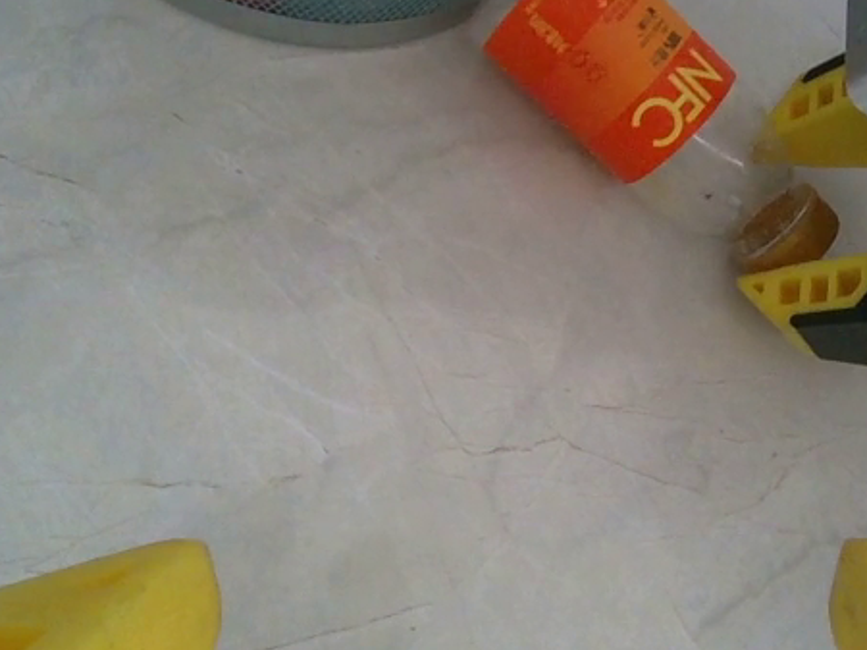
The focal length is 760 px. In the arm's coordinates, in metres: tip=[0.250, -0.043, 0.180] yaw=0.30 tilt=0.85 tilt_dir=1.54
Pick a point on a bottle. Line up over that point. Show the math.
Bottle: pixel (571, 22)
Going straight down, the gripper lands at: (346, 570)
Error right in the picture: about 0.053 m
Error up in the picture: about 0.172 m
Picture right, in the arm's axes = (cos(yaw), sin(yaw)) = (cos(0.30), sin(0.30)) = (0.955, 0.296)
Picture up, in the arm's axes = (-sin(yaw), cos(yaw)) = (-0.296, 0.955)
Move = error right * picture right + error up * picture up = 0.053 * (0.955, 0.296) + 0.172 * (-0.296, 0.955) = (0.000, 0.180) m
Target = tip + move = (0.250, -0.043) + (0.000, 0.180) = (0.250, 0.137) m
Distance to move = sqrt(0.000^2 + 0.180^2) = 0.180 m
Lined up before the move (within 0.02 m)? 0.180 >= 0.02, so no
